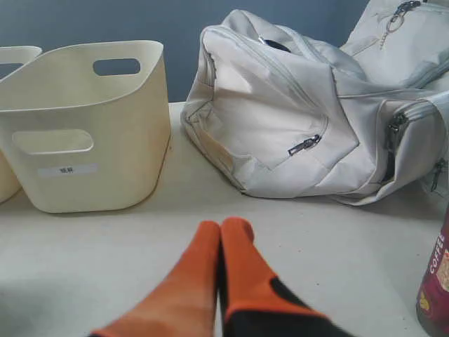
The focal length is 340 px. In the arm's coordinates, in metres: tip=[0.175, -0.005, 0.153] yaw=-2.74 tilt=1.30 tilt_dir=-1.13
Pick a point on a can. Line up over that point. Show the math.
Can: pixel (435, 281)
Where the gripper would land: below the image
Offset right in the image ≈ 0.138 m
Offset up in the image ≈ 0.066 m
Image right, in the arm's axes = (cos(yaw), sin(yaw)) = (cos(-2.74), sin(-2.74)) = (-0.920, -0.391)
Image up, in the arm's axes = (-sin(yaw), cos(yaw)) = (0.391, -0.920)
Move = offset right * image right + offset up * image up = 0.138 * (-0.920, -0.391) + 0.066 * (0.391, -0.920) = (-0.101, -0.115) m
Goal = tip + move = (0.175, -0.005) + (-0.101, -0.115) = (0.074, -0.120) m
Length of the move = sqrt((-0.101)^2 + (-0.115)^2) = 0.153 m
Lined up to begin with (within 0.02 m)? 0.153 >= 0.02, so no
